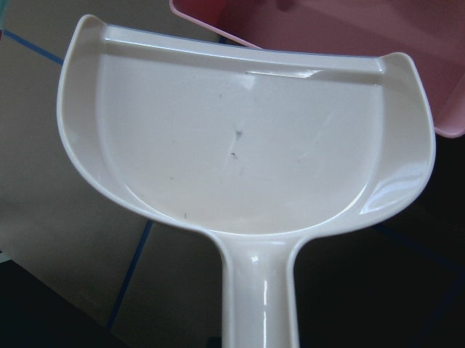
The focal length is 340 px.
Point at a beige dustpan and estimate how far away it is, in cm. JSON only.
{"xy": [240, 153], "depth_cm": 22.8}
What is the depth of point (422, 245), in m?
0.40
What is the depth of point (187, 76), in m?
0.24
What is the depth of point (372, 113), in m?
0.24
